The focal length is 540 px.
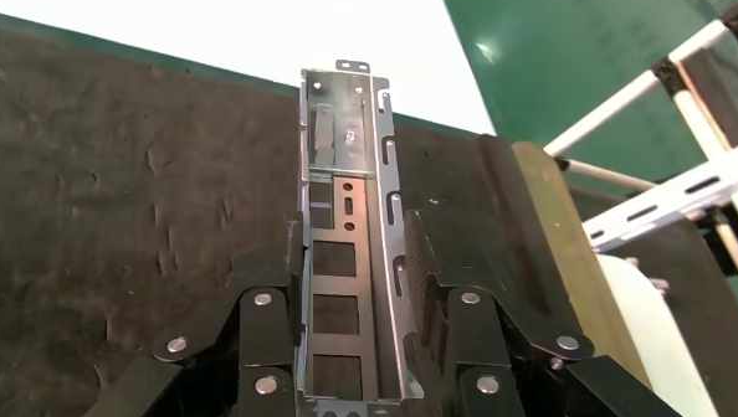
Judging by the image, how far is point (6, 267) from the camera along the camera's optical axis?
159 mm

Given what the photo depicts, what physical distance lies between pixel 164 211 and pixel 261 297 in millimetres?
100

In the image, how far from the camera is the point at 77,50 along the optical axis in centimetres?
21.3

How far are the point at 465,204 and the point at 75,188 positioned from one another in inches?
7.78

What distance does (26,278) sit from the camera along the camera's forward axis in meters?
0.160

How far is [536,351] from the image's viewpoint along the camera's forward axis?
0.110 m

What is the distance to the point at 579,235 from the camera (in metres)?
0.335

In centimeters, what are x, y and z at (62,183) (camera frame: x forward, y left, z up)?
(18.3, 10.8, 0.9)

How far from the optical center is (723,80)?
2.860 ft

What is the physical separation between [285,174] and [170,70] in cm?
6.8

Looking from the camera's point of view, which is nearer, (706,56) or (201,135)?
(201,135)

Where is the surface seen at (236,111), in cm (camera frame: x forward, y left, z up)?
(24.5, 6.1, 4.5)

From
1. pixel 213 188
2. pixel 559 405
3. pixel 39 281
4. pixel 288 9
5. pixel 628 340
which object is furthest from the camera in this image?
pixel 288 9

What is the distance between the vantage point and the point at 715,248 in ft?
4.872

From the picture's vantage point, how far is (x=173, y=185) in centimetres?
20.8

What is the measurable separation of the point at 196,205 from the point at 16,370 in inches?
3.40

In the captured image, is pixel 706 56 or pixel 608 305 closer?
pixel 608 305

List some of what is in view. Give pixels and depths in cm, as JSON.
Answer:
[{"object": "long silvery-grey metal channel strip", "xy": [349, 260], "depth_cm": 17.0}]
